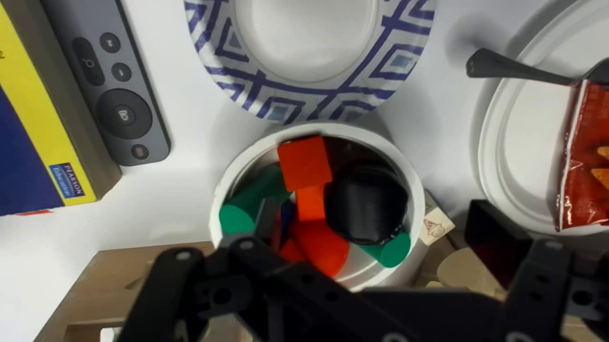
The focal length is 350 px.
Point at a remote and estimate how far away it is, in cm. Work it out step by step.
Location: (112, 80)
Edge pixels: (80, 89), (141, 62)
Apparent size = √((141 - 80)² + (89 - 62)²) = 67 px
Real size ≈ 4.8 cm
Depth = focal length × real size / apparent size = 350 × 4.8 / 67 = 25.1 cm
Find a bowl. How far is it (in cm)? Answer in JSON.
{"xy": [228, 177], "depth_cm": 23.0}
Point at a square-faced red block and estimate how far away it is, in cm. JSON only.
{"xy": [304, 163], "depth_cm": 21.6}
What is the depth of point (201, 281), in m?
0.104
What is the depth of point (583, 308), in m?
0.114
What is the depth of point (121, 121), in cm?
25.7
